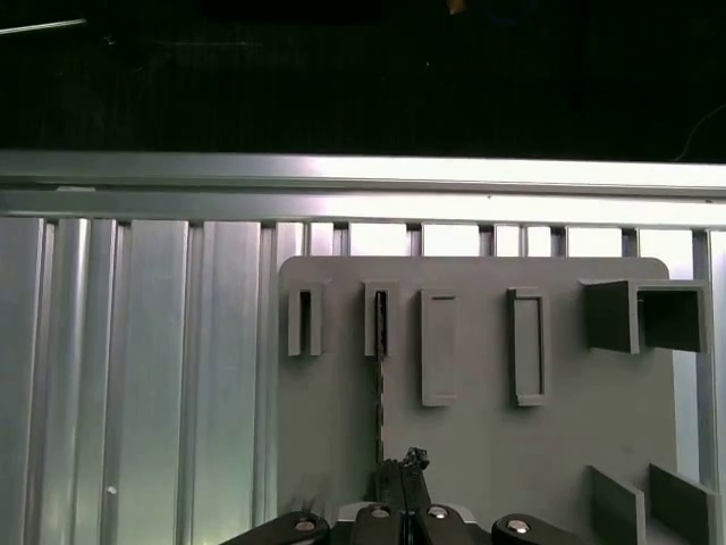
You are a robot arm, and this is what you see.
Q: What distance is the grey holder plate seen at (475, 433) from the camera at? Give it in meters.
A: 0.232 meters
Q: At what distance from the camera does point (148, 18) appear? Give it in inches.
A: 40.6 inches
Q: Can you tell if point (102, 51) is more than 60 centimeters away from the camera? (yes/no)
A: yes
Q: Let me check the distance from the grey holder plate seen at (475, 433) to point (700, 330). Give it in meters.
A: 0.114 meters
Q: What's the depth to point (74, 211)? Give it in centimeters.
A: 23.9 centimeters
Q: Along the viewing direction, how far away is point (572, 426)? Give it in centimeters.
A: 23.3 centimeters
